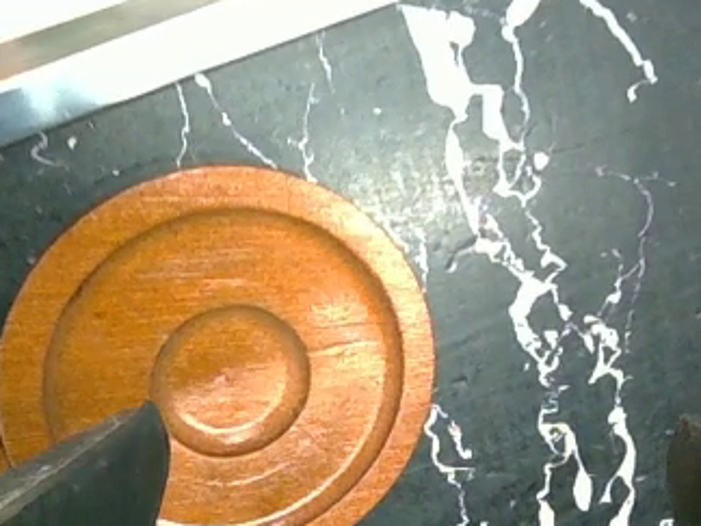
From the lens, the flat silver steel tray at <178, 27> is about 20.1 cm away.
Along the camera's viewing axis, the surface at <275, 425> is 22.4 cm out.
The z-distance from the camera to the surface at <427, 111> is 22.7 cm.
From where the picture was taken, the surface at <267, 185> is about 20.7 cm away.
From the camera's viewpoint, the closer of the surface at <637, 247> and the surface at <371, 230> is the surface at <371, 230>.
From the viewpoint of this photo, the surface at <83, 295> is 20.1 cm away.
